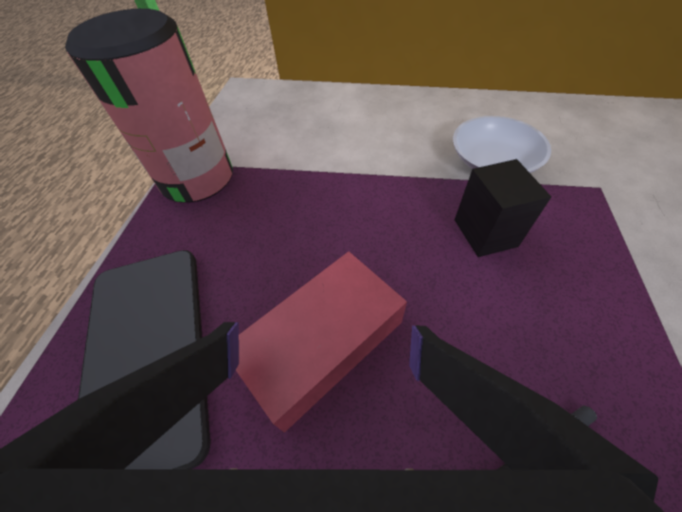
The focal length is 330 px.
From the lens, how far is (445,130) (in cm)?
33.1

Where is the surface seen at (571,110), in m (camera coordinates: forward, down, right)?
(0.341, -0.151, 0.239)

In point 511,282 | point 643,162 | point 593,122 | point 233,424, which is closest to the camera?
point 233,424

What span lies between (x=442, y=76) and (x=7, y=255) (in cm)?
192.8

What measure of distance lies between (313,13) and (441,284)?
49.7 cm

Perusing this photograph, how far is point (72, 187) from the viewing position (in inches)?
67.82

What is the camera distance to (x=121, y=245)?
10.23 inches

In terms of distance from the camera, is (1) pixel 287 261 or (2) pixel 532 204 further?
(1) pixel 287 261

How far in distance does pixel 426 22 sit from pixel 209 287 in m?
0.502

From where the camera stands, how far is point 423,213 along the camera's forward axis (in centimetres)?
26.5

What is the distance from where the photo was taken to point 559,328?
0.205 meters

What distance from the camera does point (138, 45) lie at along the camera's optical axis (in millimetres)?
189

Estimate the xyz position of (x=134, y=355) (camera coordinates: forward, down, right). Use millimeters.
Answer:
(199, 60, -125)

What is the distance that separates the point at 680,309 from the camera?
0.211 metres

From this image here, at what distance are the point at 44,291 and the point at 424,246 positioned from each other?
1703 millimetres

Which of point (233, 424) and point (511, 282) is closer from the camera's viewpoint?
point (233, 424)

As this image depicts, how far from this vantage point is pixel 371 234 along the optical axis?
25.5 centimetres
